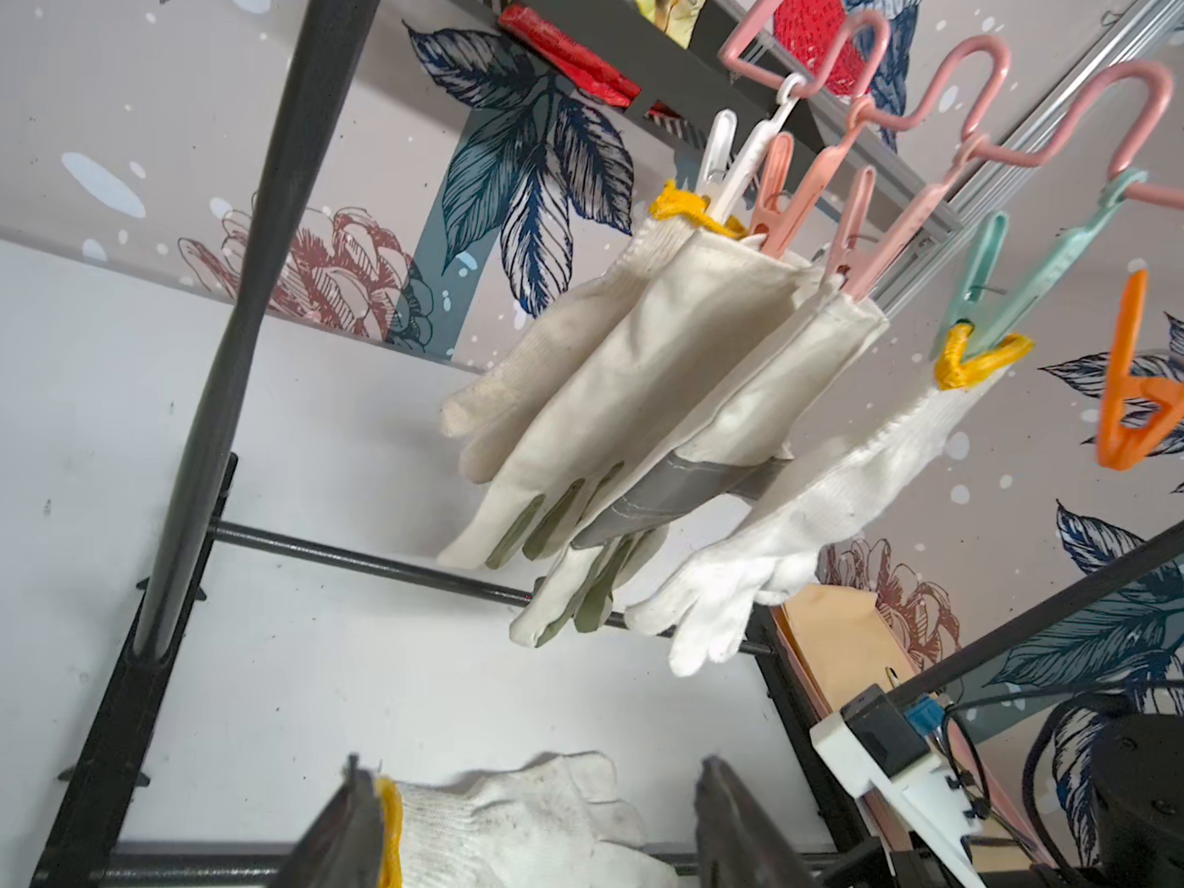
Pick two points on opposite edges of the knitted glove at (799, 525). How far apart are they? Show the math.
Physical size ≈ 16.2 cm
Opposite edges: (673, 638), (953, 389)
Size in pixels = √((953 - 673)² + (638 - 389)²) = 375 px
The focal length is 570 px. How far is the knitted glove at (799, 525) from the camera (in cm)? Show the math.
Distance from the camera = focal length · physical size / size in pixels = 570 · 16.2 / 375 = 24.6 cm
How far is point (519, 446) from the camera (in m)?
0.330
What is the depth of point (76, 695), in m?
0.301
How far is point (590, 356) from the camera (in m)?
0.325
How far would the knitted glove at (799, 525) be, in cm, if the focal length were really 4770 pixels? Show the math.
Distance from the camera = focal length · physical size / size in pixels = 4770 · 16.2 / 375 = 206.1 cm
